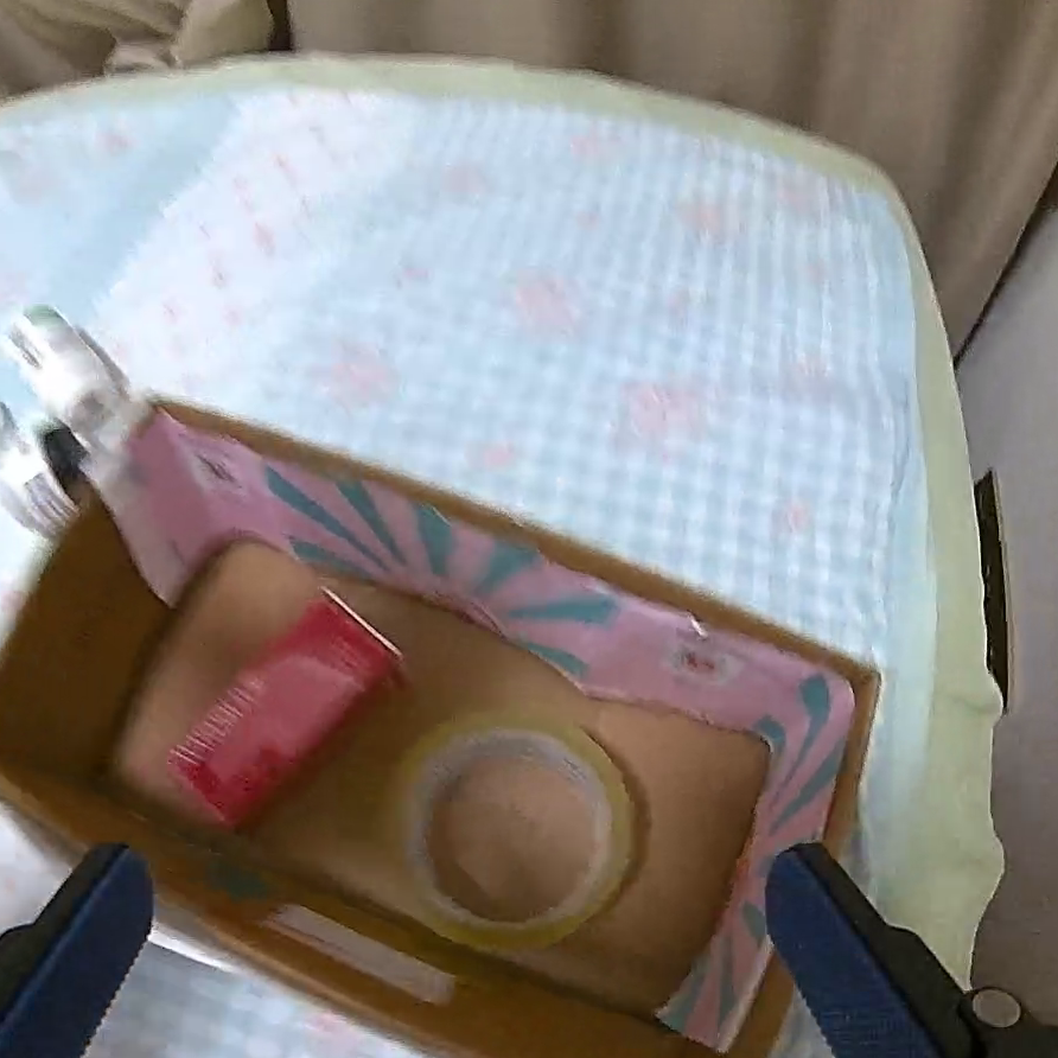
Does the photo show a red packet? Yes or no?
Yes.
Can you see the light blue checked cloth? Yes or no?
Yes.
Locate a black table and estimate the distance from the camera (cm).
Black table not found.
